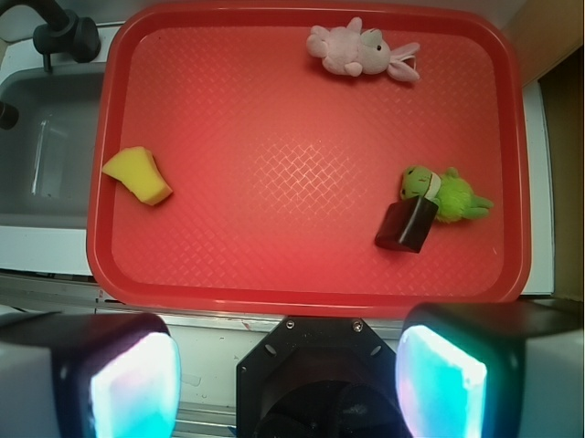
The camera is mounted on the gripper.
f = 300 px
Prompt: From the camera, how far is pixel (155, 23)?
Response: 12.3 in from the camera.

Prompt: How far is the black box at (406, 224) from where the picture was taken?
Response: It's about 9.4 in away.

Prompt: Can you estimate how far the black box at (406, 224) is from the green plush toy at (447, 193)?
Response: My estimate is 2.1 in.

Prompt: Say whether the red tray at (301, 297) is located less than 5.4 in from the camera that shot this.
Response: No

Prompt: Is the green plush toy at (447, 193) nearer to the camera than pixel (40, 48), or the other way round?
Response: The green plush toy at (447, 193) is nearer the lens.

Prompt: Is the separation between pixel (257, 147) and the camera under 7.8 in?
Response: No

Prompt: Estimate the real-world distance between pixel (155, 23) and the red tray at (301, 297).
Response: About 12.9 in.

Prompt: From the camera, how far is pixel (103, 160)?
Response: The camera is 11.6 in from pixel (103, 160).

